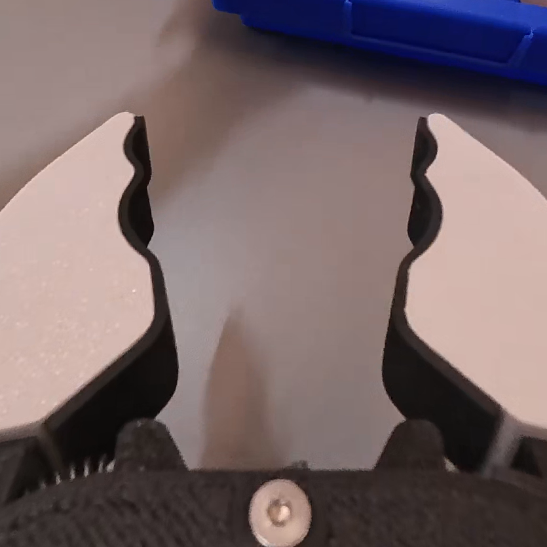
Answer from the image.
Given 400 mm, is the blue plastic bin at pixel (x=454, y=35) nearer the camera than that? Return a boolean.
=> True
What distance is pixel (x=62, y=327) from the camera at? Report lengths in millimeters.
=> Around 77 mm.
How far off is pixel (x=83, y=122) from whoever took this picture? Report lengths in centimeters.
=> It's roughly 23.8 cm from the lens.
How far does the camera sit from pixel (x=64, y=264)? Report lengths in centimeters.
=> Looks like 8.4 cm.
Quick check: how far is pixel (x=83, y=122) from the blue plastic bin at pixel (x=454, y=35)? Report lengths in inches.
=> I get 6.8 in.
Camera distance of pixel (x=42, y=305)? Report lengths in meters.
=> Close to 0.079 m.
